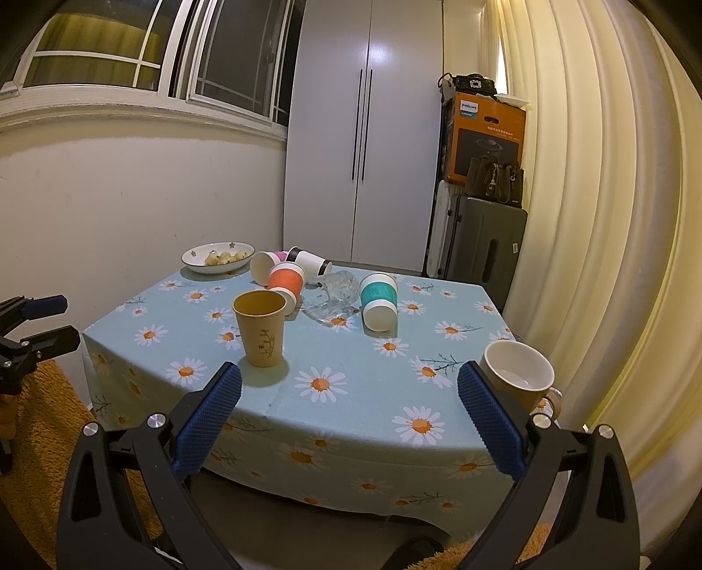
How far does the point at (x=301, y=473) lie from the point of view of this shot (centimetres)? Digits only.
30.5
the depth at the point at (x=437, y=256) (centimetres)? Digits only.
160.1
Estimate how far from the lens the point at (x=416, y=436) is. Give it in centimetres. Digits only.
25.7
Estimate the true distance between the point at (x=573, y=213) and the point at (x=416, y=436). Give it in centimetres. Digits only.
110.3
